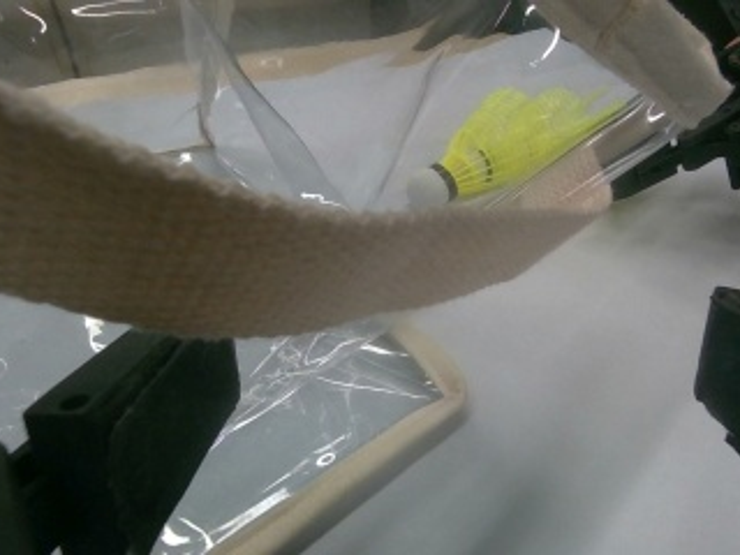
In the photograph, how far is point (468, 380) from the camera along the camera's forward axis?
0.656ft

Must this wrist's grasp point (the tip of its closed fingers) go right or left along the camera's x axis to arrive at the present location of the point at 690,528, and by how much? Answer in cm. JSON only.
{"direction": "right", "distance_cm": 8.7}

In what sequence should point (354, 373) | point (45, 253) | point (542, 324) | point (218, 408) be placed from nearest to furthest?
1. point (45, 253)
2. point (218, 408)
3. point (354, 373)
4. point (542, 324)

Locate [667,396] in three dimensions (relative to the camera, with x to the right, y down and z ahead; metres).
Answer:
(0.124, 0.050, 0.198)

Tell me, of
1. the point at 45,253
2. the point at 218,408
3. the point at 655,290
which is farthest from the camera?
the point at 655,290

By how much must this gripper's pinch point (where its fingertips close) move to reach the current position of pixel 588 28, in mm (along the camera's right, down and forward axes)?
(13, -46, -38)

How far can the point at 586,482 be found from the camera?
0.168 meters

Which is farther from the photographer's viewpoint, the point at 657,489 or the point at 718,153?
the point at 718,153

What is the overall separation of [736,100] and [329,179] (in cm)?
23.5

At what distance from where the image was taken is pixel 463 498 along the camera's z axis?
0.163 meters

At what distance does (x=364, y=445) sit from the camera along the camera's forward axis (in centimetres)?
16.6

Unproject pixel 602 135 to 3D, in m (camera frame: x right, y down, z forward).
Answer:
(0.062, -0.038, 0.129)

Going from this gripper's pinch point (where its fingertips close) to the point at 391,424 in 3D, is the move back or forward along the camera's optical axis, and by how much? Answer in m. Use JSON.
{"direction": "forward", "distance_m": 0.066}

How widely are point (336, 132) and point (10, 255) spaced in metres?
0.330

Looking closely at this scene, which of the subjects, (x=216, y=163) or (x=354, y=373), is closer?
(x=354, y=373)

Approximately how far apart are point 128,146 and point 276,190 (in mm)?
259

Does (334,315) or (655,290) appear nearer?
(334,315)

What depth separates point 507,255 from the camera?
0.092 meters

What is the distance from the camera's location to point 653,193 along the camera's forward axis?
0.325 meters

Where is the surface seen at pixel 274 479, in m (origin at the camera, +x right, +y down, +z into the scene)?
(-0.030, 0.064, 0.162)

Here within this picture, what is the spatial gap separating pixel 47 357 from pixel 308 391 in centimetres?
9.8

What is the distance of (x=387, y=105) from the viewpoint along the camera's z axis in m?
0.410

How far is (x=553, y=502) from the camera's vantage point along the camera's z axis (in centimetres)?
16.2

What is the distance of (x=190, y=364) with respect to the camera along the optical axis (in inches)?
3.03

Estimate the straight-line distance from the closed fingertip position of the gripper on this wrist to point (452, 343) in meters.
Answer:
0.106

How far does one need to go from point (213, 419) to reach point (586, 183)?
0.340 feet

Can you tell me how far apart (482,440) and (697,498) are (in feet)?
0.254
